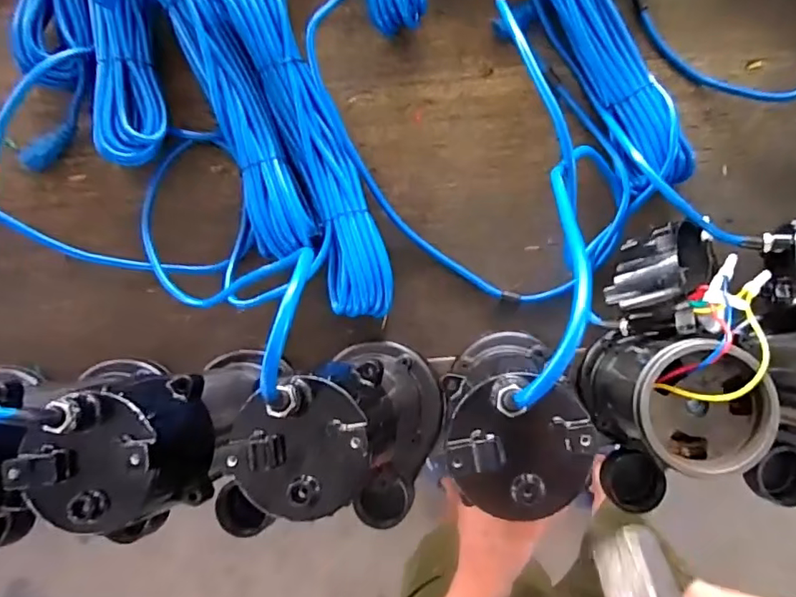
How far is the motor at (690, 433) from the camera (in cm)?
42.6
